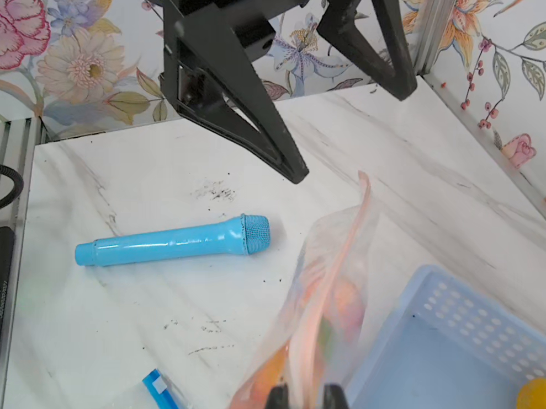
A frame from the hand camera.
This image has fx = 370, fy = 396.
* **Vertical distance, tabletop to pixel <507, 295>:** 0.0 centimetres.
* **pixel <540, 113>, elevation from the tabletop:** 8.2 centimetres.
